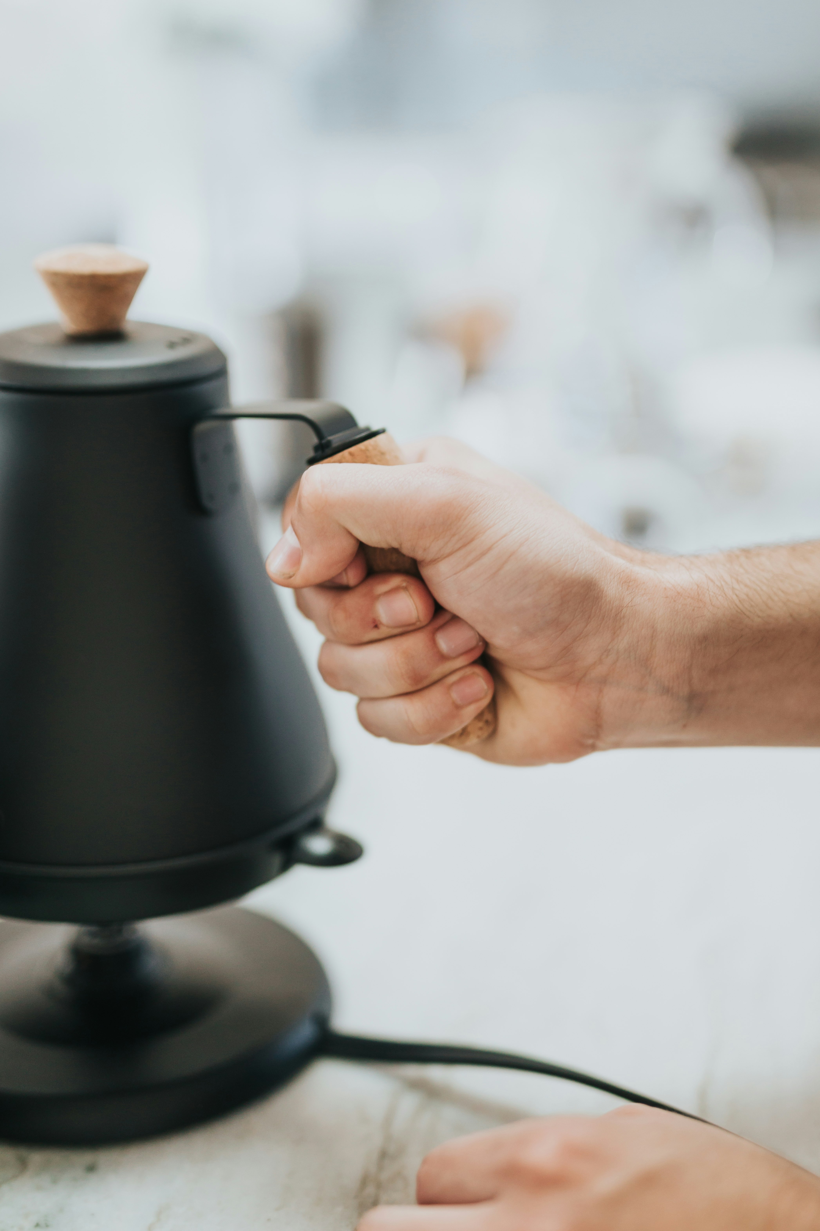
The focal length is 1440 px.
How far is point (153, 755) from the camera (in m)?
0.456
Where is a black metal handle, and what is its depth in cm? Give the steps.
Pixel: (226, 451)
Edges: (194, 465), (384, 428)
Apparent size = sqrt((384 - 194)^2 + (465 - 428)^2) = 194 px
Actual size: about 6.3 cm
Depth = focal length * actual size / apparent size = 1440 * 6.3 / 194 = 46.8 cm
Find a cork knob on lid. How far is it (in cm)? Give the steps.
Pixel: (91, 286)
Edges: (34, 262), (130, 300)
Apparent size = sqrt((130 - 34)^2 + (300 - 262)^2) = 103 px
Actual size: about 3.3 cm
Depth = focal length * actual size / apparent size = 1440 * 3.3 / 103 = 46.1 cm
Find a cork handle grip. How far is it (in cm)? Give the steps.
Pixel: (408, 565)
Edges: (359, 445), (475, 742)
Apparent size = sqrt((475 - 359)^2 + (742 - 445)^2) = 319 px
Actual size: about 11.8 cm
Depth = focal length * actual size / apparent size = 1440 * 11.8 / 319 = 53.3 cm
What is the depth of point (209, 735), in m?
0.465
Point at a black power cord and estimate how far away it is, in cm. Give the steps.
Pixel: (470, 1056)
Edges: (326, 1038), (698, 1115)
Apparent size = sqrt((698 - 326)^2 + (1115 - 1038)^2) = 380 px
Actual size: about 13.7 cm
Depth = focal length * actual size / apparent size = 1440 * 13.7 / 380 = 51.9 cm
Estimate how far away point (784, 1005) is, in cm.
56.3
